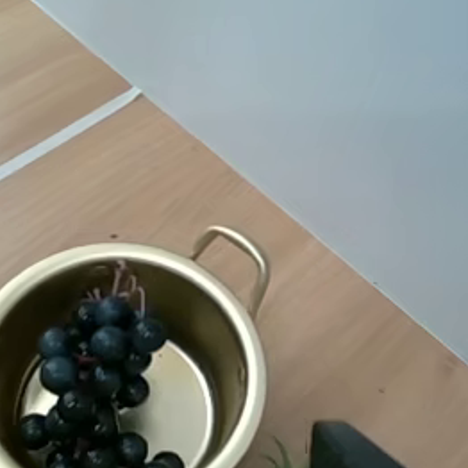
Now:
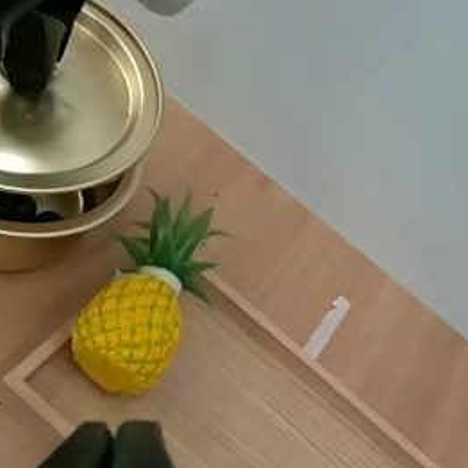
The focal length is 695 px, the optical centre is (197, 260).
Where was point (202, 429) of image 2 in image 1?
out of view
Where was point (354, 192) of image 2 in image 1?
out of view
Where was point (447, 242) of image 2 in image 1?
out of view
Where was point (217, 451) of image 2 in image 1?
out of view
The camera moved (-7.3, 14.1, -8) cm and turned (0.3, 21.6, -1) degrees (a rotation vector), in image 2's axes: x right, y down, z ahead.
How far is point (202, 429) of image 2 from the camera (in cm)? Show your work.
In image 1: out of view, so can't triangulate
Depth by eye: about 41.9 cm
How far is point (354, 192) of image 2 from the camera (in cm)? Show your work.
In image 1: out of view, so can't triangulate
Depth by eye: about 55.5 cm
